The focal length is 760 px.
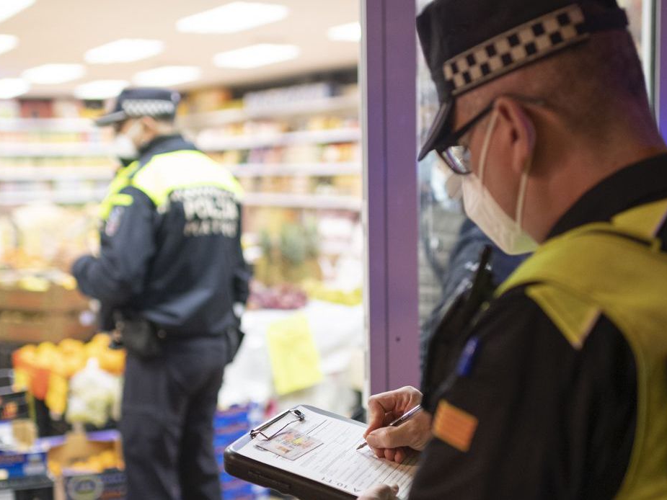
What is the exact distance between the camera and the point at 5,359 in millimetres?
4168

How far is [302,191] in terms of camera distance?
26.9ft

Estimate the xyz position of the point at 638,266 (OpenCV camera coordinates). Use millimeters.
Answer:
(291, 15, 726)

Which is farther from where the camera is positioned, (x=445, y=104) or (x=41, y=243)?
(x=41, y=243)

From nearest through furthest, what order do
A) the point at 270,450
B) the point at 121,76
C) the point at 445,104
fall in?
1. the point at 445,104
2. the point at 270,450
3. the point at 121,76

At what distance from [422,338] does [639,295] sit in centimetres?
138

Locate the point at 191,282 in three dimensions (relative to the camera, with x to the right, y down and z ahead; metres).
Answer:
(-0.57, 0.13, 3.05)

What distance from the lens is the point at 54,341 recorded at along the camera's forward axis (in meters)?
4.15

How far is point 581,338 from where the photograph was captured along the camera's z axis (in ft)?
2.27

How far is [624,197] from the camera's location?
79 centimetres

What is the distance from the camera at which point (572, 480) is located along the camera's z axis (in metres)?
0.71

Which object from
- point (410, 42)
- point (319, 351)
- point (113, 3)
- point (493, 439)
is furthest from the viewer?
point (113, 3)

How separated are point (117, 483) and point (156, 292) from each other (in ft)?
2.91

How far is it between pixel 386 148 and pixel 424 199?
9.6 inches

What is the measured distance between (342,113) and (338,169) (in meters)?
0.92

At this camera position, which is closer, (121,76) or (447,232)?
(447,232)

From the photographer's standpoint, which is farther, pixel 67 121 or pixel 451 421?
pixel 67 121

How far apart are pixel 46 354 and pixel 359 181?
408 cm

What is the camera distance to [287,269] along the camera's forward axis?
578cm

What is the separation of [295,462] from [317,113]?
770 centimetres

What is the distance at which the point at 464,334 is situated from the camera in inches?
32.4

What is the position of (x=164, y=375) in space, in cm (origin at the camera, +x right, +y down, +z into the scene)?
(-67, 49, 300)

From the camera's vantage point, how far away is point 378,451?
1.16 metres
